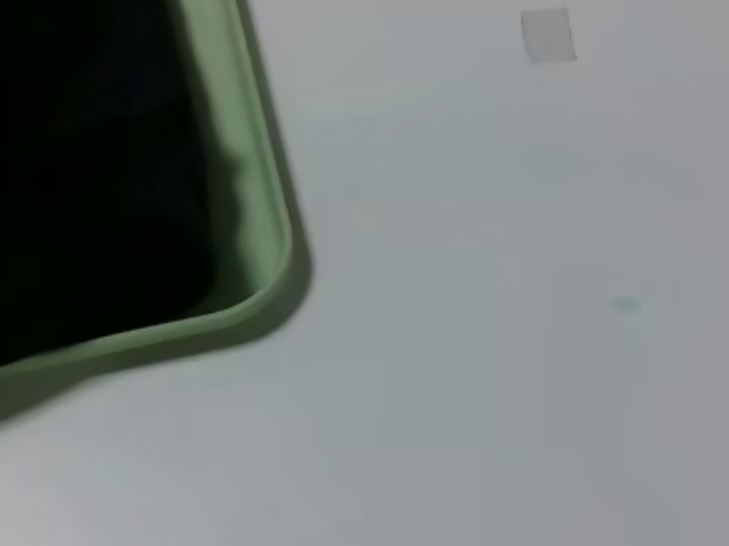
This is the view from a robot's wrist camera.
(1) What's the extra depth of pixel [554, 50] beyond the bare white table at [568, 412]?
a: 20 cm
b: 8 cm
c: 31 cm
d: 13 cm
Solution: b
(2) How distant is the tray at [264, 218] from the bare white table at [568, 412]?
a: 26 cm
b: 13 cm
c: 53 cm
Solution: b
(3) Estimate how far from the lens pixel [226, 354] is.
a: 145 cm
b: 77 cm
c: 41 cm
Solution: c
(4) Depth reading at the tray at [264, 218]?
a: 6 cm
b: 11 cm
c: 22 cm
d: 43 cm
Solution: d
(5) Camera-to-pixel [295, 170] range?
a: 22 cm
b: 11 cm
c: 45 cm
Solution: c
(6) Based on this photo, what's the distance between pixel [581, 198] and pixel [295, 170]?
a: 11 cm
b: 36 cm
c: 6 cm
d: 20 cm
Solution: a
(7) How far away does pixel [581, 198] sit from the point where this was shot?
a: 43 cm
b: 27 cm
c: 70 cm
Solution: a
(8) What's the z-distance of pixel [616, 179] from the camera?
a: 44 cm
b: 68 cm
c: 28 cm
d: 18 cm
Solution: a
